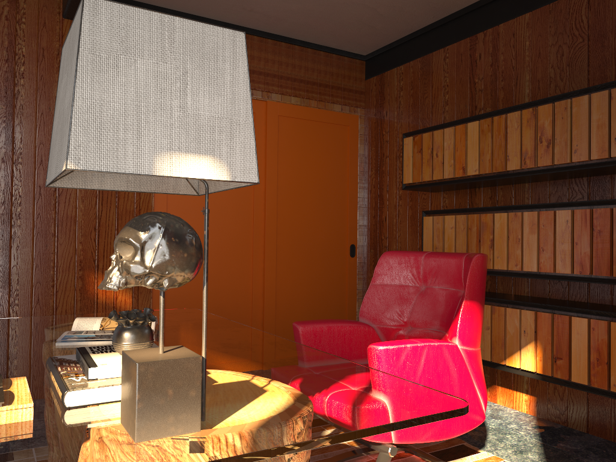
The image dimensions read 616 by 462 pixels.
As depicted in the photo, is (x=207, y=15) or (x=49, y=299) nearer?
(x=49, y=299)

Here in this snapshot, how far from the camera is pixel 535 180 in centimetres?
303

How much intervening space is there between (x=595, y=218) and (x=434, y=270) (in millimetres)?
830

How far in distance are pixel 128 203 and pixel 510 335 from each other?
97.8 inches

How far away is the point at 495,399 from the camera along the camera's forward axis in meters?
3.33

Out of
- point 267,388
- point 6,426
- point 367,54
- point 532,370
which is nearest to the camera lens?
point 6,426

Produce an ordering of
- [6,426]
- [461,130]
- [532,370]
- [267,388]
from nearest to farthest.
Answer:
[6,426] → [267,388] → [532,370] → [461,130]

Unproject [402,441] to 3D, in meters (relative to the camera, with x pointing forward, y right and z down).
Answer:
(1.76, 0.31, 0.69)

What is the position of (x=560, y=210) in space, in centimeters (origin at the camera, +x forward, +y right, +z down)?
(266, 126, -10)

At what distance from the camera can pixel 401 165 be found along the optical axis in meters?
4.13

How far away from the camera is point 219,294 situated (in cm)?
391

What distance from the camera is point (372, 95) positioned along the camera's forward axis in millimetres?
4468

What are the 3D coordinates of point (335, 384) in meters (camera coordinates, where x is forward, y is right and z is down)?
(1.33, 0.07, 0.38)

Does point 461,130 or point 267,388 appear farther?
point 461,130

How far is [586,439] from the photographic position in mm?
2726

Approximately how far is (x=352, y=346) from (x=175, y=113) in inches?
63.7

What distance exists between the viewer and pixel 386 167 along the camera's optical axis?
14.1 ft

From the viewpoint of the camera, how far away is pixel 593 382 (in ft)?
8.10

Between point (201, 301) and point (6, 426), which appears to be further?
point (201, 301)

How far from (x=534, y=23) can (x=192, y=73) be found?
2.88m

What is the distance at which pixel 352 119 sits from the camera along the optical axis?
4.49 meters

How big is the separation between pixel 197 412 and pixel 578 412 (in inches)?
102

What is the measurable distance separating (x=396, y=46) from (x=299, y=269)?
1912 mm
